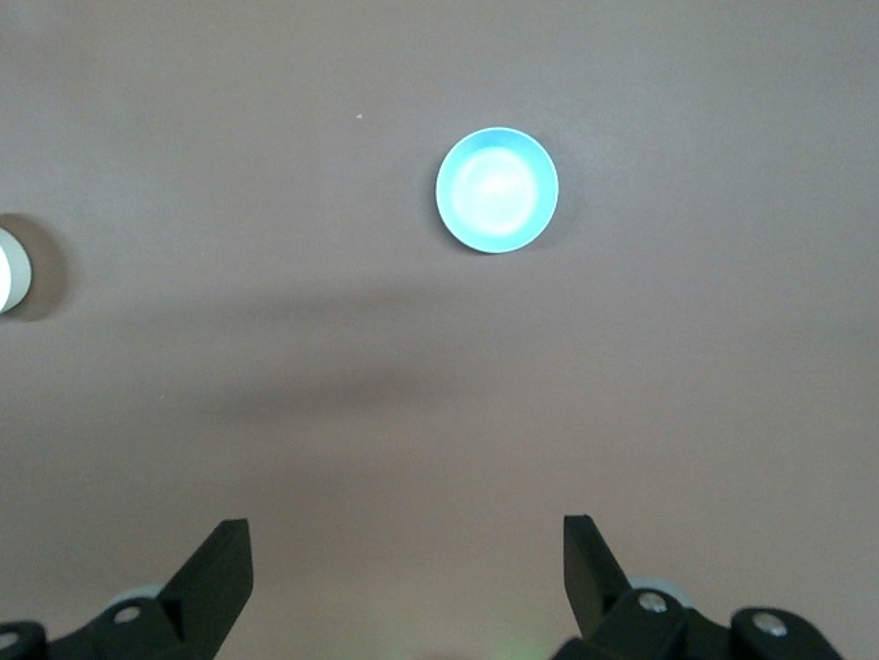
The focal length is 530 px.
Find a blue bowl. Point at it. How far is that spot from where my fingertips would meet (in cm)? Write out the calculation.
Where the fingertips would meet: at (407, 525), depth ≈ 16.4 cm
Blue bowl: at (497, 190), depth ≈ 56.1 cm
Ahead = object depth - fingertip depth = 56.1 - 16.4 = 39.7 cm
Right of the fingertips ≈ 6.9 cm
Down from the fingertips ≈ -20.9 cm
Distance = sqrt(ahead^2 + right^2 + down^2) = sqrt(39.7^2 + 6.9^2 + (-20.9)^2) = 45.4 cm
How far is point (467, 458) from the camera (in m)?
0.625
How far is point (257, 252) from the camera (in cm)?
58.2
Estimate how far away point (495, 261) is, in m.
0.579
